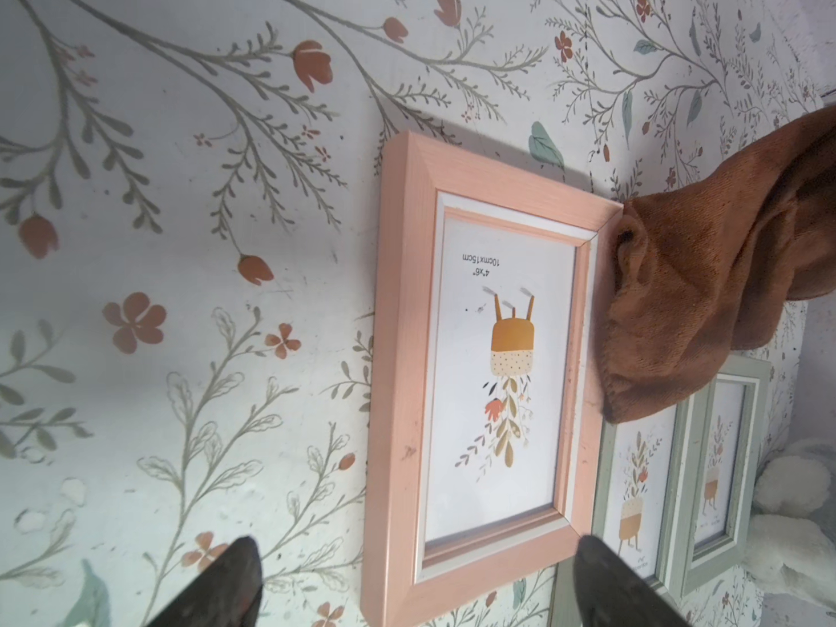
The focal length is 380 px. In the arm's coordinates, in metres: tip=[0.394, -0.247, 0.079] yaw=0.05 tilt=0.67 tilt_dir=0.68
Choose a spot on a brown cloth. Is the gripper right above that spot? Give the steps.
Brown cloth: at (759, 236)
Where the gripper would land: (330, 457)
Error right in the picture: about 0.245 m
Error up in the picture: about 0.095 m
Picture right, in the arm's axes = (cos(yaw), sin(yaw)) = (cos(0.05), sin(0.05)) = (0.999, 0.050)
Picture up, in the arm's axes = (-sin(yaw), cos(yaw)) = (-0.050, 0.999)
Move = error right * picture right + error up * picture up = 0.245 * (0.999, 0.050) + 0.095 * (-0.050, 0.999) = (0.240, 0.107) m
Goal = tip + move = (0.394, -0.247) + (0.240, 0.107) = (0.634, -0.140) m
Distance to move = sqrt(0.240^2 + 0.107^2) = 0.263 m
Lined up (within 0.02 m)? 0.263 >= 0.02, so no
